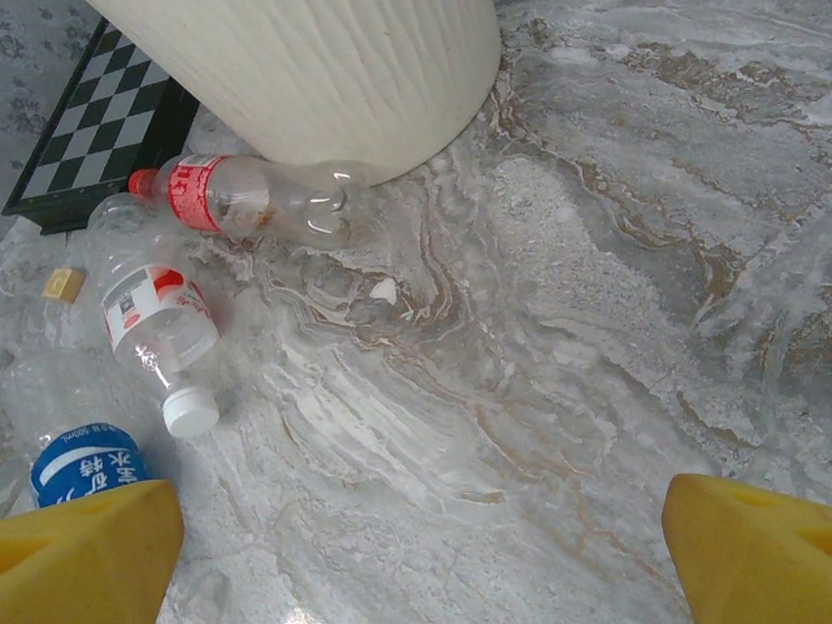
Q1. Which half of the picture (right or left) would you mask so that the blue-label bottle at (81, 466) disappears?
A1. left

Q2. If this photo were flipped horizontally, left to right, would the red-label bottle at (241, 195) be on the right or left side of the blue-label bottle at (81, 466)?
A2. left

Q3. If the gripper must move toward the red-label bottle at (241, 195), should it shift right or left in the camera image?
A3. left

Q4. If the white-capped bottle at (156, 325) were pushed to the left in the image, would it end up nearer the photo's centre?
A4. no

